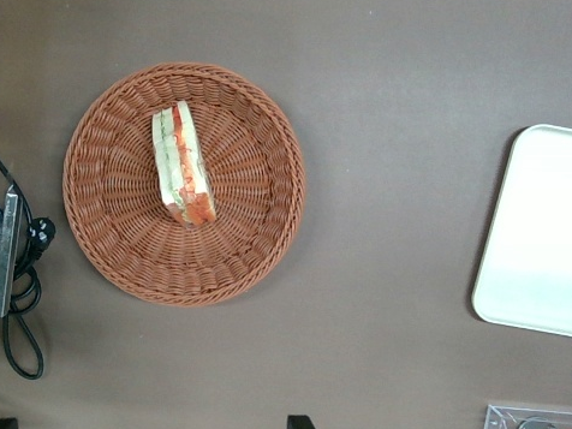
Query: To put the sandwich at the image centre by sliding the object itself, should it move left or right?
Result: right
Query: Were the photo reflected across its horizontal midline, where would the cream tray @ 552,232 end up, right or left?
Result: right
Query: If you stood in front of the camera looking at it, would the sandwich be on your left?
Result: no
